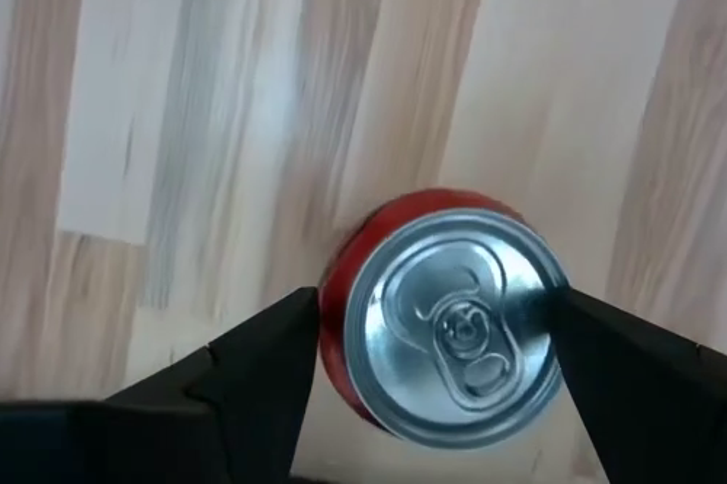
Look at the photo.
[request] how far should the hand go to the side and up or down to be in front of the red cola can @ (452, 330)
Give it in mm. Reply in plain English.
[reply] 4 millimeters to the right and 2 millimeters down in the end effector's frame.
